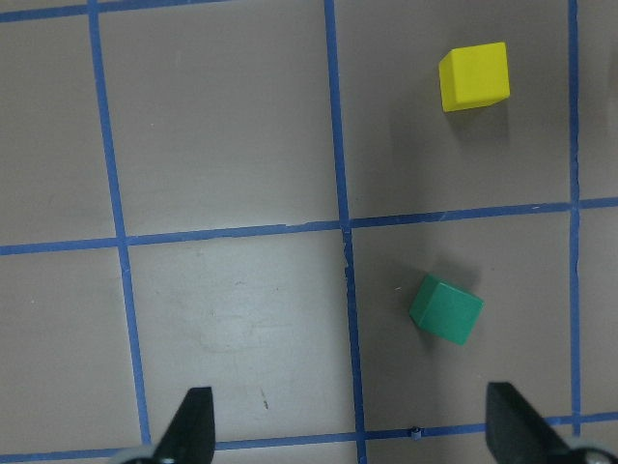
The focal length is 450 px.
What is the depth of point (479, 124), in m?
0.465
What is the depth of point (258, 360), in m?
0.495
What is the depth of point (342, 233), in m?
0.478
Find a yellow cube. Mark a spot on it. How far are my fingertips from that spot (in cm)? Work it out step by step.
Where the fingertips would meet: pixel (346, 394), depth ≈ 16.0 cm
Yellow cube: pixel (473, 72), depth ≈ 41.3 cm
Forward = object depth − fingertip depth = 41.3 − 16.0 = 25.3 cm
Right of the fingertips ≈ 13.7 cm
Down from the fingertips ≈ -20.7 cm
Distance = √(forward² + right² + down²) = √(25.3² + 13.7² + (-20.7)²) = 35.4 cm
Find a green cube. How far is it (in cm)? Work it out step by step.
Position in the image: (447, 311)
Edges: (416, 296), (474, 324)
Apparent size = √((474 − 416)² + (324 − 296)²) = 64 px
Real size ≈ 6.3 cm
Depth = focal length × real size / apparent size = 450 × 6.3 / 64 = 44.3 cm
